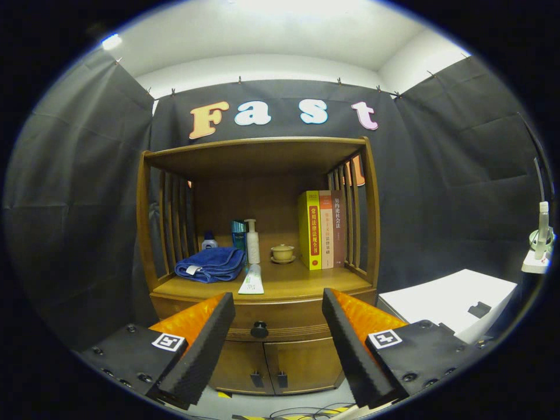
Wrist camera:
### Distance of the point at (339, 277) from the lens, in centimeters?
49.2 centimeters

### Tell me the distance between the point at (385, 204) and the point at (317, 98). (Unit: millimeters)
891 millimeters

